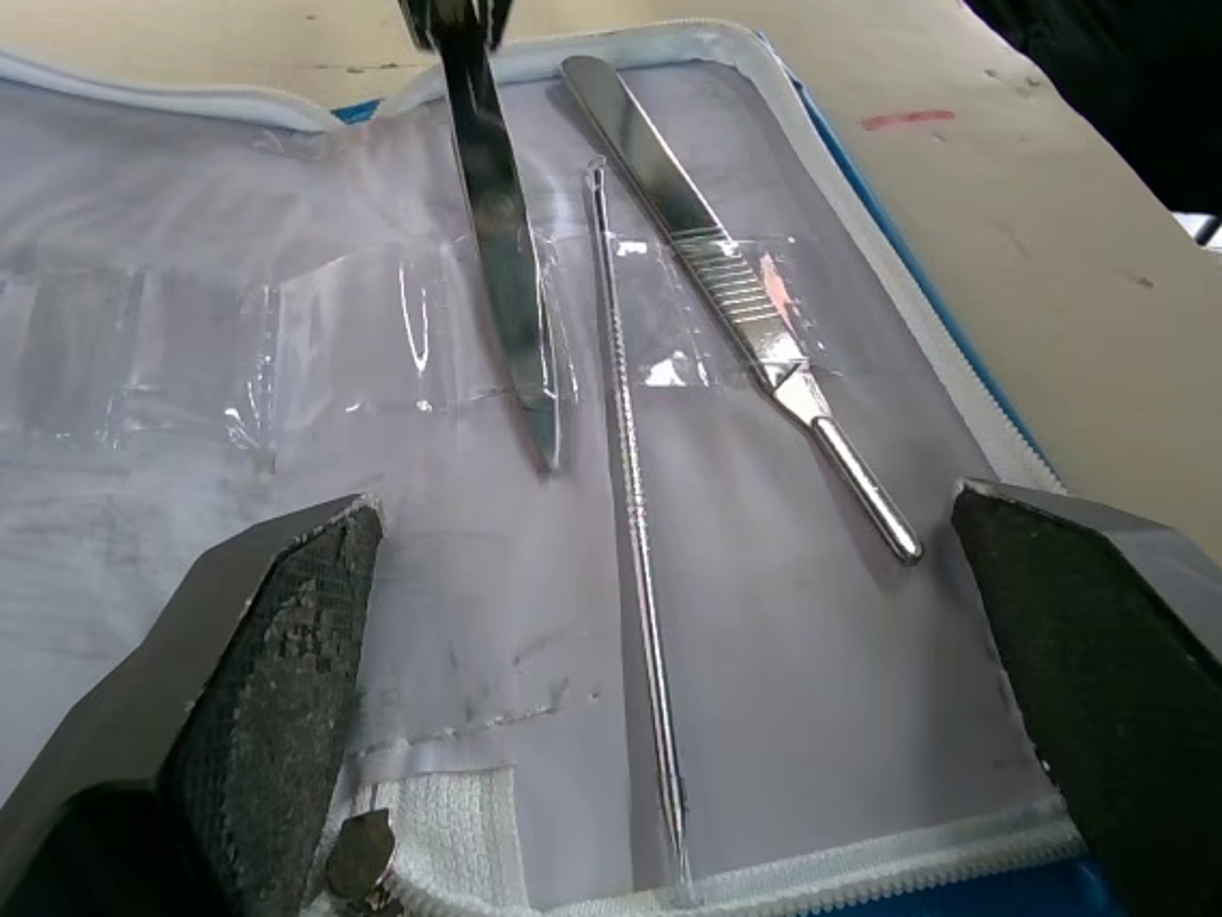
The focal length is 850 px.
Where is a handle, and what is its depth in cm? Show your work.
Pixel: (860, 477)
Endpoints: (818, 417), (916, 561)
Span in pixels = sqrt((916 - 818)**2 + (561 - 417)**2) = 174 px
Physical span ~ 2.2 cm
Distance from the camera = focal length * physical span / span in pixels = 850 * 2.2 / 174 = 10.7 cm
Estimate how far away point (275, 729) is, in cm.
6.8
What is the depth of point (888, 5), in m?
0.212
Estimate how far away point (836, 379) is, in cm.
11.6
